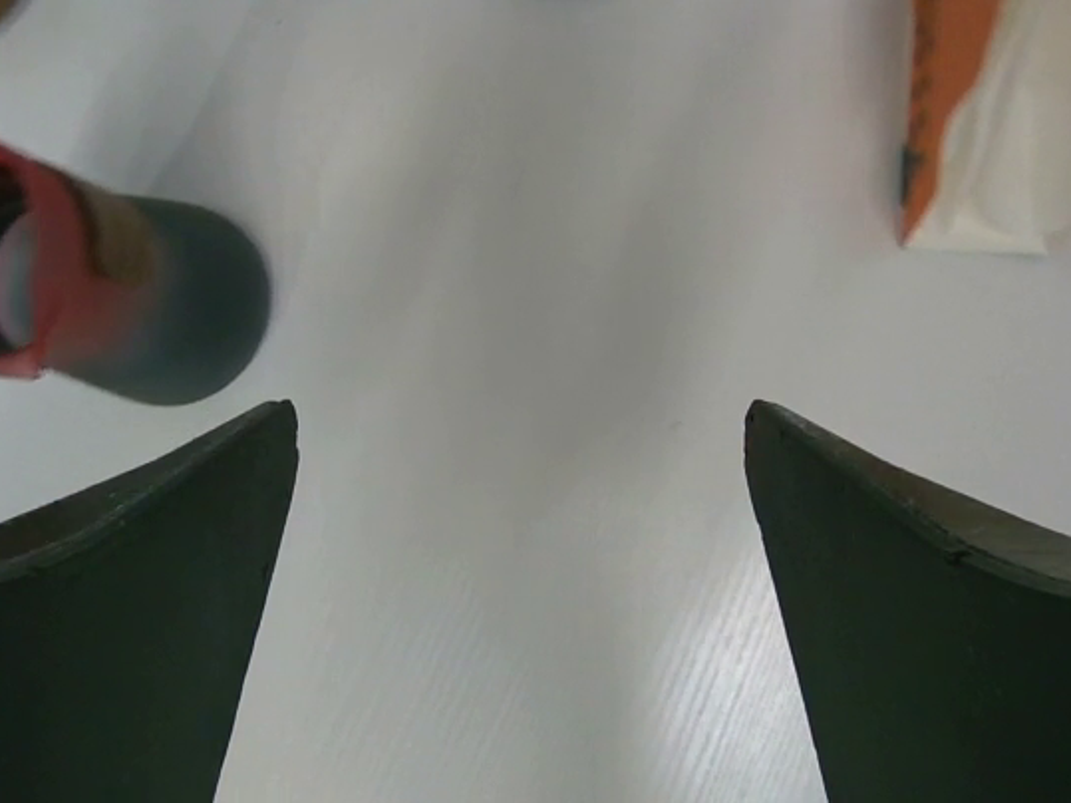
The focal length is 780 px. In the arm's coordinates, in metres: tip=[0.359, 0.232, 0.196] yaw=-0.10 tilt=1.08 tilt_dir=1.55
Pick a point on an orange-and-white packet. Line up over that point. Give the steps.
Orange-and-white packet: pixel (1022, 48)
Spot straight below the gripper: (585, 449)
Gap right in the image ~ 0.137 m
Gap up in the image ~ 0.110 m
Image right, in the arm's axes = (cos(yaw), sin(yaw)) = (cos(-0.10), sin(-0.10)) = (0.995, -0.100)
Image up, in the arm's axes = (-sin(yaw), cos(yaw)) = (0.100, 0.995)
Move = gap right * image right + gap up * image up = 0.137 * (0.995, -0.100) + 0.110 * (0.100, 0.995) = (0.147, 0.096) m
New position = tip + move = (0.359, 0.232) + (0.147, 0.096) = (0.506, 0.328) m
Length of the move = sqrt(0.147**2 + 0.096**2) = 0.176 m
Lined up before moving (within 0.02 m)? 0.176 >= 0.02, so no
